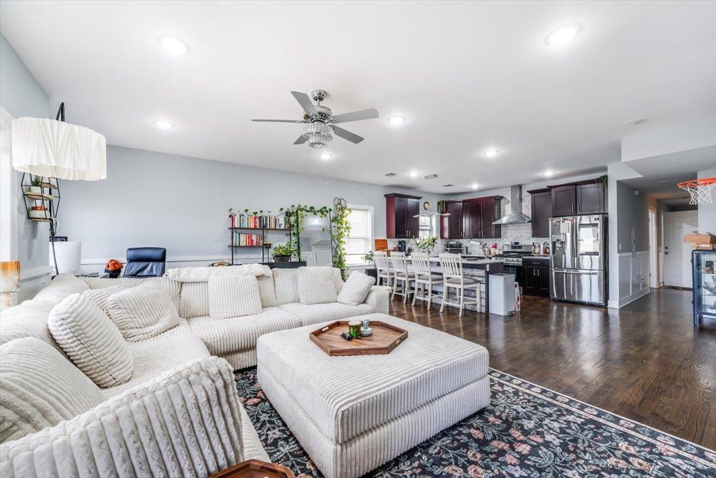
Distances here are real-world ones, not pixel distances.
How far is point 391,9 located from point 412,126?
6.22 feet

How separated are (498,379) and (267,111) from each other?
348 cm

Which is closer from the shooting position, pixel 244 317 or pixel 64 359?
pixel 64 359

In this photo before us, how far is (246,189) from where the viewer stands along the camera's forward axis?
5594 mm

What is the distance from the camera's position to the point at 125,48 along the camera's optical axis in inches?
87.4

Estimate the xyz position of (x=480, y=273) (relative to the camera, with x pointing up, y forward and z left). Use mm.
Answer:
(-580, 5145, -2090)

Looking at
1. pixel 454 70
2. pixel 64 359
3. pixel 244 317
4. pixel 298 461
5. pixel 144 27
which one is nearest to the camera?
pixel 64 359

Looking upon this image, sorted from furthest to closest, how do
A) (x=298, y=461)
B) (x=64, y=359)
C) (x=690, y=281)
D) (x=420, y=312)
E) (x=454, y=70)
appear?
1. (x=690, y=281)
2. (x=420, y=312)
3. (x=454, y=70)
4. (x=298, y=461)
5. (x=64, y=359)

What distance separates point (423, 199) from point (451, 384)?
7.05m

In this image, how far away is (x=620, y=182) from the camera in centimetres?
541

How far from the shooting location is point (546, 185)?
6.98m

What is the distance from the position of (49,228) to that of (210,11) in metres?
2.71

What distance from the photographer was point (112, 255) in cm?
445

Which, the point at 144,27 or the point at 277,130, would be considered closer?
the point at 144,27

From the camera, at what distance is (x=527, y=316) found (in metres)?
4.73

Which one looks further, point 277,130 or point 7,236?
point 277,130

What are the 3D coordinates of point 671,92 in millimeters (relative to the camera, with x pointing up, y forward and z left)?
(1382, 2842, -2952)

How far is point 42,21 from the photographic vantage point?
6.39 feet

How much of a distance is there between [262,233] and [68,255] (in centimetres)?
297

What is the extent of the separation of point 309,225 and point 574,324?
4.71 m

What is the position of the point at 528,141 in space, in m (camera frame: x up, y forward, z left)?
(1.36, 4.21, -2.38)

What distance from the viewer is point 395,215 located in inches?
293

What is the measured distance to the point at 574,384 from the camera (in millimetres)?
2486
